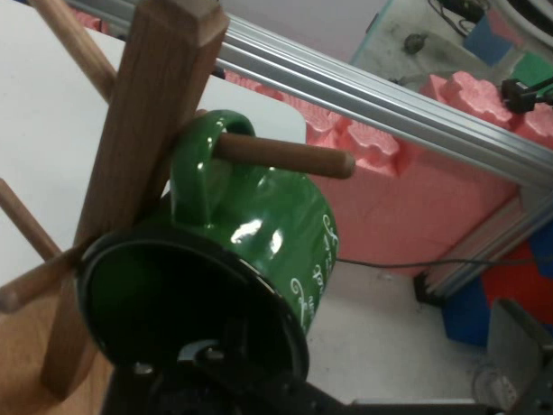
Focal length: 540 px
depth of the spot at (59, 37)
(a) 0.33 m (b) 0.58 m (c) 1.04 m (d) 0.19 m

d

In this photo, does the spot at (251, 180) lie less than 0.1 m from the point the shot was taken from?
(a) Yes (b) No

b

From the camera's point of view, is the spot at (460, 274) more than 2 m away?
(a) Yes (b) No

b

